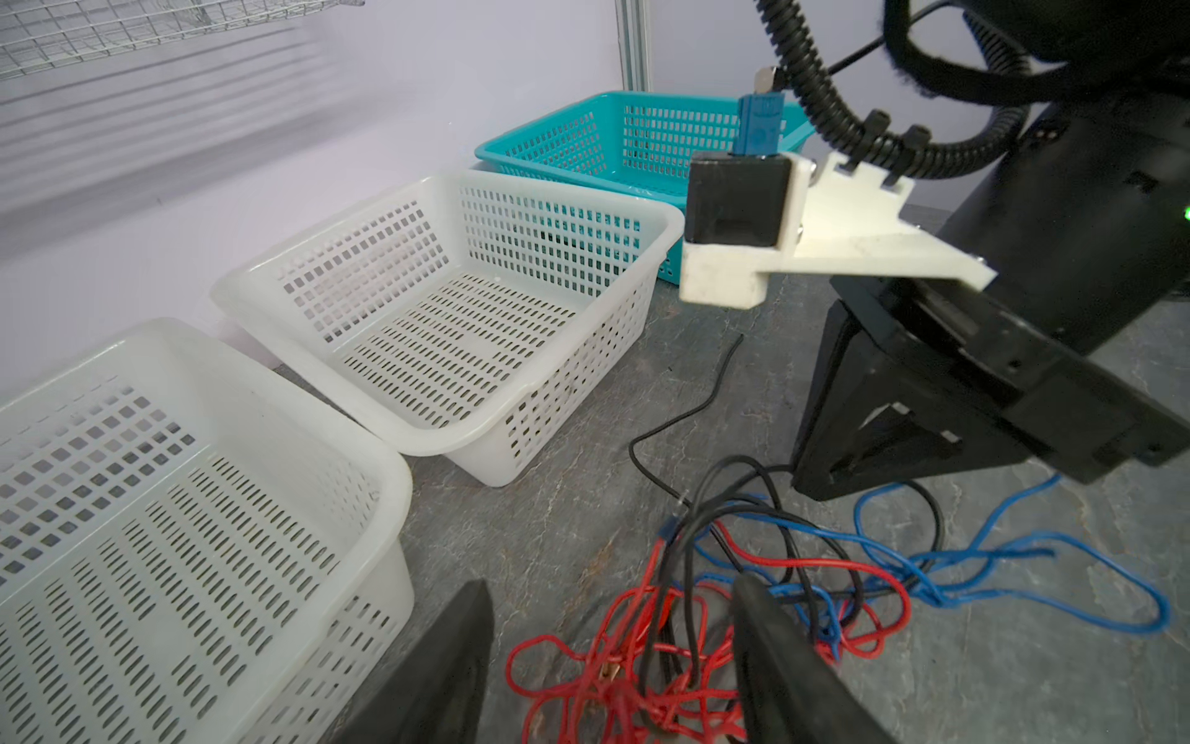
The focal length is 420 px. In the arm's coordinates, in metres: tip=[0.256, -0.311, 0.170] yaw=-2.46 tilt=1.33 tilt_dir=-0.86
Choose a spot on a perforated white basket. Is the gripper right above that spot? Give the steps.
Perforated white basket: at (456, 305)
Going straight down, the gripper lands: below the picture
Offset right in the picture ≈ -0.178 m
Offset up in the picture ≈ 0.361 m
Picture right, in the arm's axes = (cos(yaw), sin(yaw)) = (cos(-2.46), sin(-2.46)) = (-0.777, -0.630)
Picture up, in the arm's axes = (-sin(yaw), cos(yaw)) = (0.630, -0.777)
Move = offset right × picture right + offset up × picture up = -0.178 × (-0.777, -0.630) + 0.361 × (0.630, -0.777) = (0.366, -0.168) m
Goal = tip + move = (0.256, -0.311) + (0.366, -0.168) = (0.622, -0.479) m
Distance to move = √(0.366² + (-0.168)²) = 0.403 m
Lined up (within 0.02 m)? 0.403 ≥ 0.02, so no
